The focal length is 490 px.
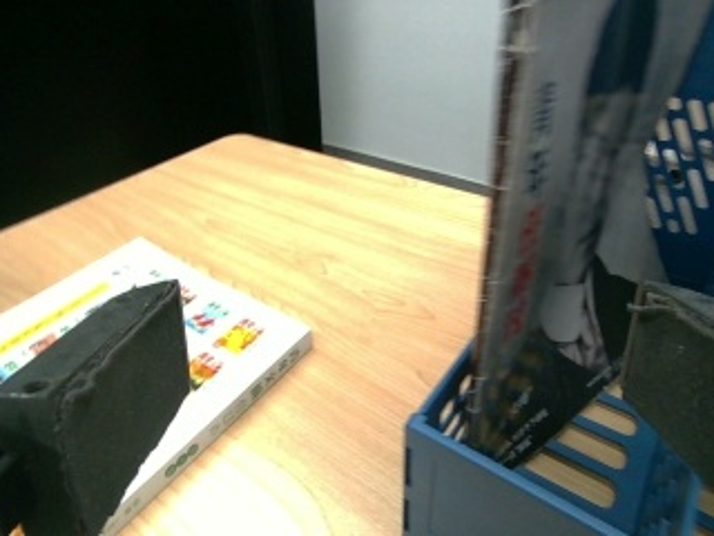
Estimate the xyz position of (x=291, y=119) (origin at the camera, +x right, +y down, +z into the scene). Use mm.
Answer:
(-223, -505, 1651)

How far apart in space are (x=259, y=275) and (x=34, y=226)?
261 mm

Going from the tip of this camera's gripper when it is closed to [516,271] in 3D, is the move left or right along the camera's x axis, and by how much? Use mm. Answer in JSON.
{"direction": "right", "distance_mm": 46}

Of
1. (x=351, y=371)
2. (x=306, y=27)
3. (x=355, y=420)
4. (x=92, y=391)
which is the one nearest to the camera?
(x=92, y=391)

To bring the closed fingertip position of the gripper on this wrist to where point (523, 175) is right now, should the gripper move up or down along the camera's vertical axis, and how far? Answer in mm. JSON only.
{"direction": "up", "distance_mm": 35}

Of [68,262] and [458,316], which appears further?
[68,262]

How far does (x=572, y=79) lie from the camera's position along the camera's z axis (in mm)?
157

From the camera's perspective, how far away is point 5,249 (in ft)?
1.479

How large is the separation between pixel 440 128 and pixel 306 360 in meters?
1.453

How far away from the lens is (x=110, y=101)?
143.1 centimetres

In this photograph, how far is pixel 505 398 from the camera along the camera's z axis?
215mm

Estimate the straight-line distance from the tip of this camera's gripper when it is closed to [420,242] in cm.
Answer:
31.8

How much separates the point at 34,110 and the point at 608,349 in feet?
4.856

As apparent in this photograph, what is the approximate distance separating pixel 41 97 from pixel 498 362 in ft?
4.871

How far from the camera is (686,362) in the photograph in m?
0.069

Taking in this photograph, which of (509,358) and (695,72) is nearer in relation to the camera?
(509,358)

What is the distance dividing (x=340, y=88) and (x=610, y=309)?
1661mm

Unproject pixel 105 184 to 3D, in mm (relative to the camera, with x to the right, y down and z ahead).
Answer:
(-792, -265, 1533)

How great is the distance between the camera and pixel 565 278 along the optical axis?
244mm

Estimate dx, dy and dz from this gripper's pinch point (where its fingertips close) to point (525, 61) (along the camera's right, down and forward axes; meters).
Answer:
(0.033, -0.059, 0.011)

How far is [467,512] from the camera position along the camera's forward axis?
172mm

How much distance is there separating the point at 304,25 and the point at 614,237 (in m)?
1.401

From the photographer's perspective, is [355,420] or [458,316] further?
[458,316]

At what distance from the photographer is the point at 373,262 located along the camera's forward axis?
15.91 inches

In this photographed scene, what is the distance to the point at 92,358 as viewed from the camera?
0.215 ft

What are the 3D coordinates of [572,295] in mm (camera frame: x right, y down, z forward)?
(115, 15, 257)

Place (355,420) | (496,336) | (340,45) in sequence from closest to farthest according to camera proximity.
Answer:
1. (496,336)
2. (355,420)
3. (340,45)
